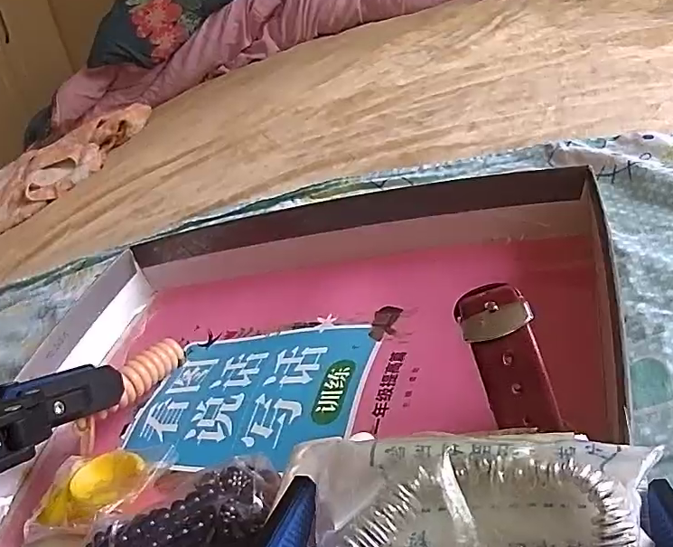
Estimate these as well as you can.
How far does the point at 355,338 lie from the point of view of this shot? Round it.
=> 25cm
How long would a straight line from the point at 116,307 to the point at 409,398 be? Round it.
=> 23cm
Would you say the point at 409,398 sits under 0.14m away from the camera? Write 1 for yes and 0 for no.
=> 0
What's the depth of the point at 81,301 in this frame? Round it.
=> 33cm
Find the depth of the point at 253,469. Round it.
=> 17cm
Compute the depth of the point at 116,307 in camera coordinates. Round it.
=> 35cm
